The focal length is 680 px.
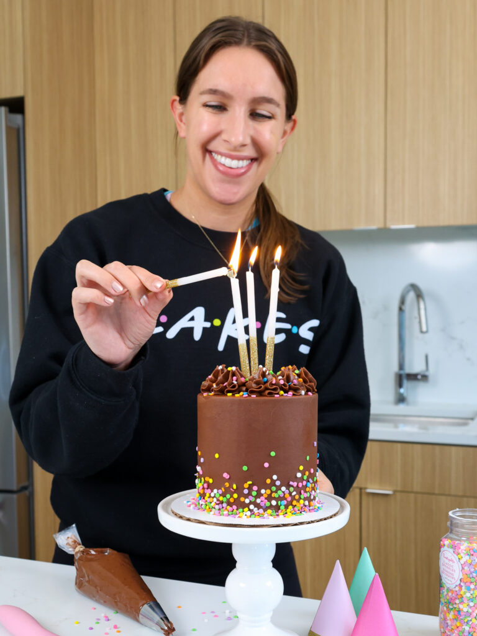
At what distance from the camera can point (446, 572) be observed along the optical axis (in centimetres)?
75

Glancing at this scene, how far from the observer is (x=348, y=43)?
2418mm

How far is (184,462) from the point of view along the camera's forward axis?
113 cm

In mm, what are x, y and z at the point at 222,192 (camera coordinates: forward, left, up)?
(1155, 28, 214)

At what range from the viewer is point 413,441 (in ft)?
7.06

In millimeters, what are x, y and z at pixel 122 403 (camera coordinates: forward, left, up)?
(841, 143, -106)

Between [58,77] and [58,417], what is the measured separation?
77.5 inches

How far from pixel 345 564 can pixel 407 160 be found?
4.56 ft

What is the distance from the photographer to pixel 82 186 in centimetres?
267

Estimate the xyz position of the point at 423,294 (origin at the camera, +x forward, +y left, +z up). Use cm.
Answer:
(265, -72, 9)

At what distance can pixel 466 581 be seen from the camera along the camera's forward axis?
733 millimetres

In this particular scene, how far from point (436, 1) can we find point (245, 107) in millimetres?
1539

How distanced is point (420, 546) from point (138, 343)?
5.34 feet

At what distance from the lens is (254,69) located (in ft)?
3.67

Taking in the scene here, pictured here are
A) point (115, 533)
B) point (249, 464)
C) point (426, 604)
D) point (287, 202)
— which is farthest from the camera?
point (287, 202)

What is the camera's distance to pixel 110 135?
272 cm

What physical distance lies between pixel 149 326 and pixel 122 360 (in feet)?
0.19

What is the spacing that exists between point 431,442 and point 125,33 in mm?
1933

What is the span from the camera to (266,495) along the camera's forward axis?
728mm

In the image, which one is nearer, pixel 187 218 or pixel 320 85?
pixel 187 218

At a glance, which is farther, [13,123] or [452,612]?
[13,123]

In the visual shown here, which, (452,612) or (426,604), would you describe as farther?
(426,604)

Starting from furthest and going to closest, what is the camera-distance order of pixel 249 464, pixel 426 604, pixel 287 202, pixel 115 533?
pixel 287 202 > pixel 426 604 > pixel 115 533 > pixel 249 464
